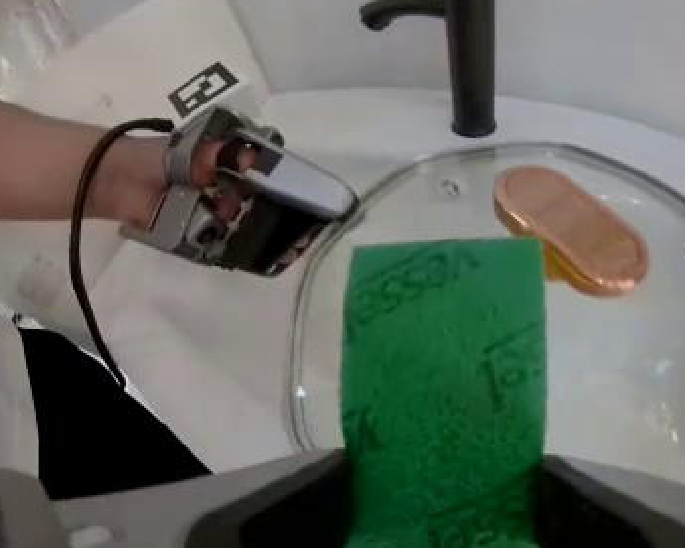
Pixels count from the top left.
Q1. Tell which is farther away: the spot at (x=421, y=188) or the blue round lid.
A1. no blue round lid in this image

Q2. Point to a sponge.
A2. (x=445, y=414)

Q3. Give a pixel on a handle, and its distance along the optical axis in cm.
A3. (x=567, y=229), 8.7 centimeters

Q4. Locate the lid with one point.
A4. (x=662, y=355)

